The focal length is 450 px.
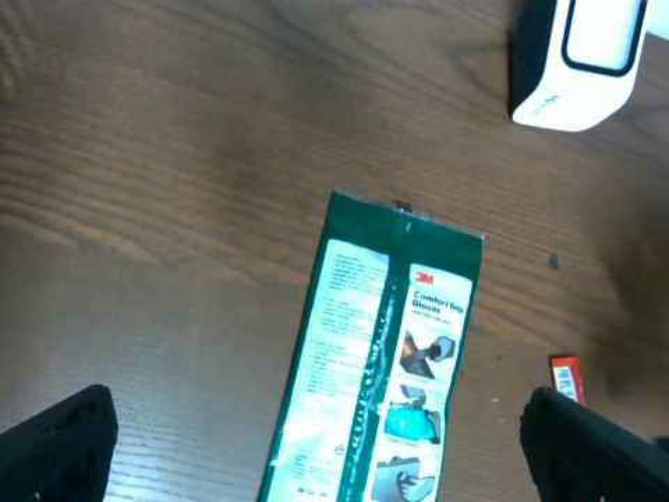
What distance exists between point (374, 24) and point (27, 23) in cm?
28.2

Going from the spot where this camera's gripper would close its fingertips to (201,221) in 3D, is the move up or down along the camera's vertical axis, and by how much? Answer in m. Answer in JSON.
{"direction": "up", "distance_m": 0.057}

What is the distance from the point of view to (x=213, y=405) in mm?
327

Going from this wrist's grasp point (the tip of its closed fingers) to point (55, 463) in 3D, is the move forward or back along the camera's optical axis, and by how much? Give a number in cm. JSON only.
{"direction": "back", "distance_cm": 2.2}

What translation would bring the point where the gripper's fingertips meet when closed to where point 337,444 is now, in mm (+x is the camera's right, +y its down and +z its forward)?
(7, 109, 239)

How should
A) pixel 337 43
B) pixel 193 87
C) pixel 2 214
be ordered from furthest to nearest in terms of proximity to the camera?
pixel 337 43, pixel 193 87, pixel 2 214

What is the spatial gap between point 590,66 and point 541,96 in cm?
4.2

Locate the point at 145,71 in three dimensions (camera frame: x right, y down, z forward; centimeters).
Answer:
(-14.9, -14.1, 34.9)

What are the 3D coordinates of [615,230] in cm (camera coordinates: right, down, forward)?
(27.1, -2.0, 44.7)

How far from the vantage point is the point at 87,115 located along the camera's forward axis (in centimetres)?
33.3

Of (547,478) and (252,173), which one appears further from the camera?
(252,173)

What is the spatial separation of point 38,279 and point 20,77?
0.498ft

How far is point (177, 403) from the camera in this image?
32.1 cm

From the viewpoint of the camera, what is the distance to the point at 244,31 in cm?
37.6

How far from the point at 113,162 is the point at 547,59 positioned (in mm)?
354

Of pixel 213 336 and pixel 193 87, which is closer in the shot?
pixel 213 336

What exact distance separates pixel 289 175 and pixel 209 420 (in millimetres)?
197

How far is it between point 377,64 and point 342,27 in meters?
0.045

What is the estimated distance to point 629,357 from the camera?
0.430 m

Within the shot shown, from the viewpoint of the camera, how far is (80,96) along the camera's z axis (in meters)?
0.333

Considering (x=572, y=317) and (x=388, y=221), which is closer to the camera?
(x=388, y=221)

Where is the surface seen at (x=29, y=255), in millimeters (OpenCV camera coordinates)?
(-215, 3, 308)

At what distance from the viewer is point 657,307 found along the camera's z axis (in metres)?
0.447

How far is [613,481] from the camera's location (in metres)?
0.069

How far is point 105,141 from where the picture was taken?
33.3 cm

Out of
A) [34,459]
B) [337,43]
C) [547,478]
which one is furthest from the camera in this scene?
[337,43]

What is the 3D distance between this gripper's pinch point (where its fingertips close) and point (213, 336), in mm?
255
